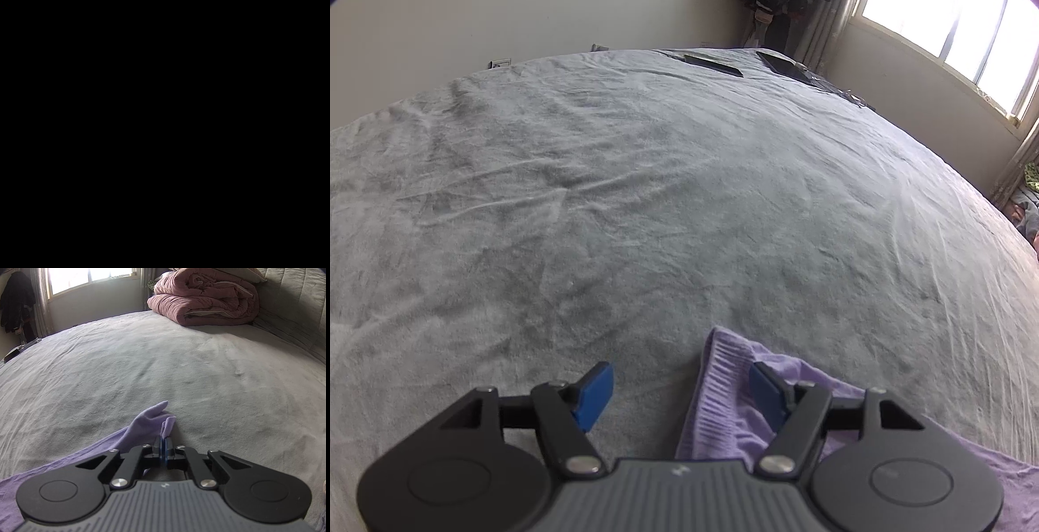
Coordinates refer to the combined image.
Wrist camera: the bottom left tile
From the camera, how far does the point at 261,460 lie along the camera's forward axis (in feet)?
0.47

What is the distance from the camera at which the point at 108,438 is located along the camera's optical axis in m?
0.17

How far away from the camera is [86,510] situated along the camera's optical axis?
0.04m

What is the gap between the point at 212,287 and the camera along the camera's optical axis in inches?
20.92

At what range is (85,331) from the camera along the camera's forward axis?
0.69 m

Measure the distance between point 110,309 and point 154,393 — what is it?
84.99 inches

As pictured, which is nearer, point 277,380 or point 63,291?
point 277,380

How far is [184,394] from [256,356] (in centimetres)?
27.2

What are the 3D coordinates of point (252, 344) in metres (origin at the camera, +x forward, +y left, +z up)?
(0.418, -0.295, 0.196)

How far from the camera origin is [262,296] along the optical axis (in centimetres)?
54.5

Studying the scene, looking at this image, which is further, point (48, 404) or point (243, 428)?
point (48, 404)

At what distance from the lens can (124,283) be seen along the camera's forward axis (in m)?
1.59

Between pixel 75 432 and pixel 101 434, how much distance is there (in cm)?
4.4

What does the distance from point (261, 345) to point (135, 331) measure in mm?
488

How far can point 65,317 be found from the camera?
161.5 cm

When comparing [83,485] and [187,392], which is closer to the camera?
[83,485]

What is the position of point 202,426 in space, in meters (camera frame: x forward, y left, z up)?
(0.188, -0.048, -0.031)
